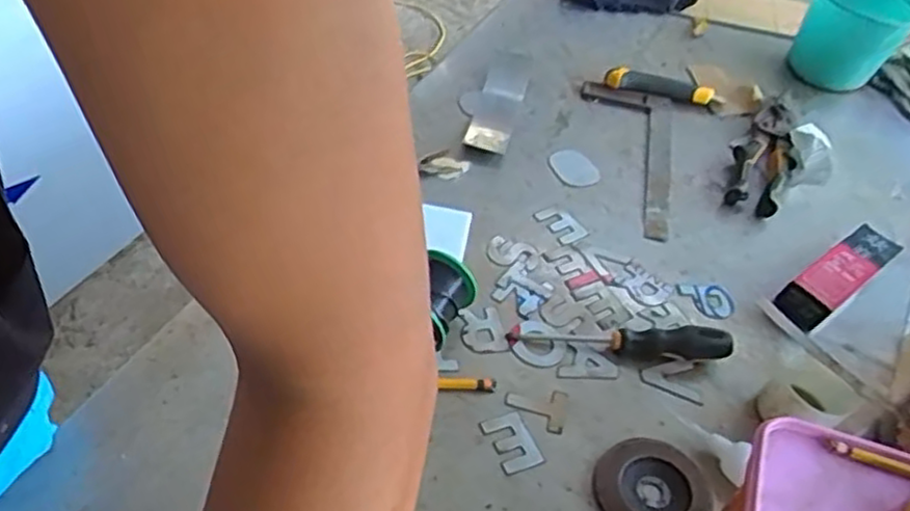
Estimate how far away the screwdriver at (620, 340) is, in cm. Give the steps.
Edge pixels: (509, 341), (734, 341)
True span across the line of sight ≈ 20.9 cm
Span in pixels = 734 − 509 = 225 px
Focal length ≈ 720 px
Depth = focal length × true span ÷ span in pixels = 720 × 20.9 ÷ 225 = 66.9 cm
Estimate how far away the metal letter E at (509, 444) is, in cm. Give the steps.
Edge pixels: (497, 416), (526, 471)
True span across the line of sight ≈ 5.3 cm
Span in pixels = √((526 − 497)² + (471 − 416)²) = 62 px
Depth = focal length × true span ÷ span in pixels = 720 × 5.3 ÷ 62 = 61.5 cm
